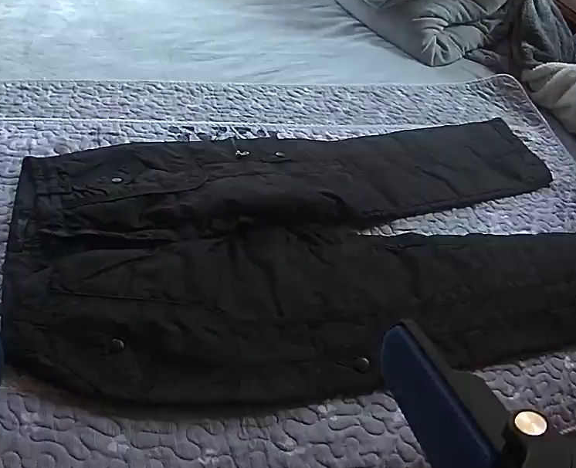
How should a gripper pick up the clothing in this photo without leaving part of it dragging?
Fold one leg over the other first, then lift the folded bundle with a firm grip.
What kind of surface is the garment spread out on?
It is spread out on a greyish quilted cover with a wavy stitched pattern.
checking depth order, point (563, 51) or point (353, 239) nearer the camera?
Point (353, 239).
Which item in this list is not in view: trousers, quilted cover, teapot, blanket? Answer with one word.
Teapot
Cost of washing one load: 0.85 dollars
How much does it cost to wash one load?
Washing one load costs 0.85 dollars.
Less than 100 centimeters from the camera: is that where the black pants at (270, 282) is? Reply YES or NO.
YES.
